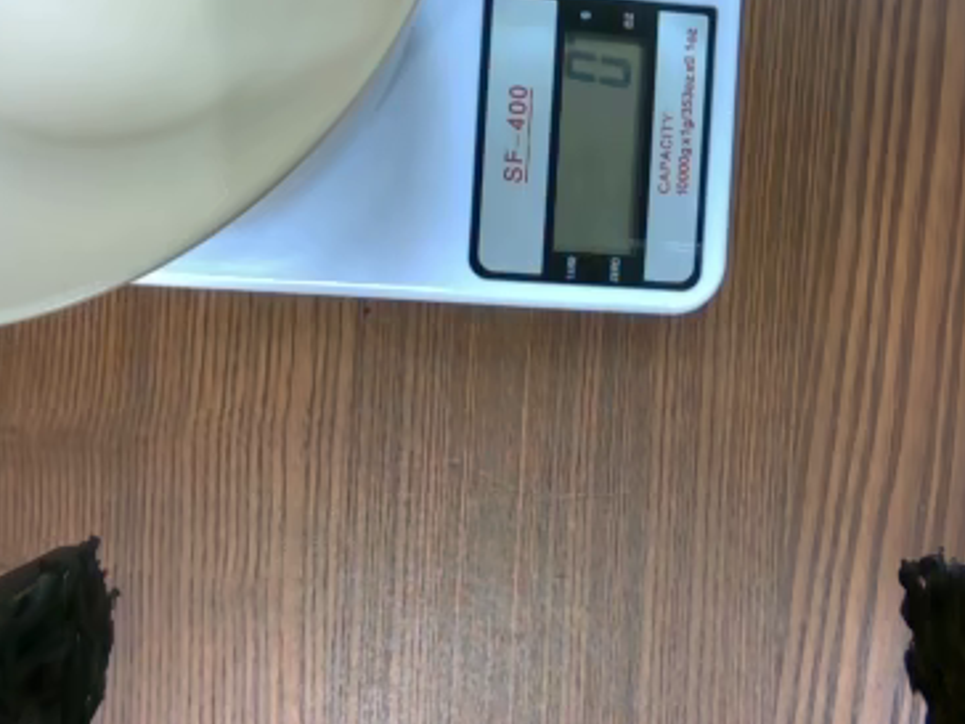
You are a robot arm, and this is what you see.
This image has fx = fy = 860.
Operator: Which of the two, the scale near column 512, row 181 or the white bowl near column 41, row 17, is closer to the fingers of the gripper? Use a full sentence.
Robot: Between the scale and the white bowl, the closer to the fingers is the scale.
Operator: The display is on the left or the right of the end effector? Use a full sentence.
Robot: Relative to the gripper, the display is on the right.
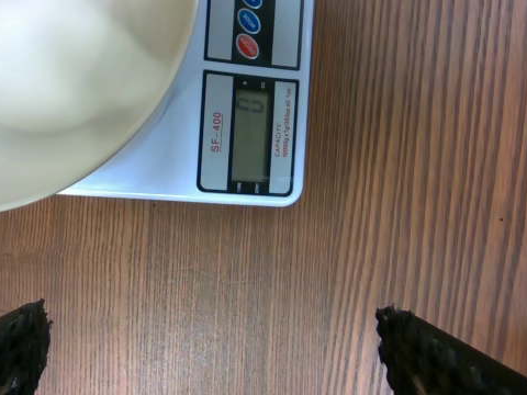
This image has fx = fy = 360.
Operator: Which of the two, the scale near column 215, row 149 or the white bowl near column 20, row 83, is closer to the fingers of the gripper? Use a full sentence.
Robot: Between the scale and the white bowl, the closer to the fingers is the scale.
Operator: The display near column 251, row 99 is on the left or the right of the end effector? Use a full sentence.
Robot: Relative to the gripper, the display is on the right.
